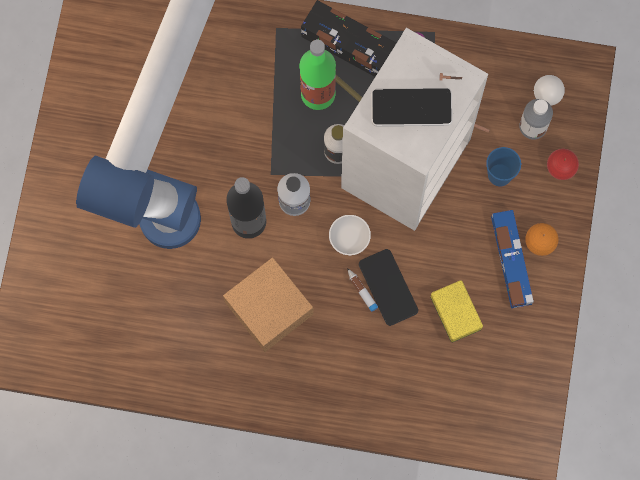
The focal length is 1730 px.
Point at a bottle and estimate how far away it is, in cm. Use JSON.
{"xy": [317, 76], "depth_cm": 361.4}
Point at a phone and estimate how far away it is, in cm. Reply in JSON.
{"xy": [411, 107], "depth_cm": 334.2}
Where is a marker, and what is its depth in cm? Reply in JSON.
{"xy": [362, 290], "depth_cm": 369.6}
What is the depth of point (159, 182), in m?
3.410
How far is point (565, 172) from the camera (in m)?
3.718
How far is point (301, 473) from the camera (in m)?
4.430
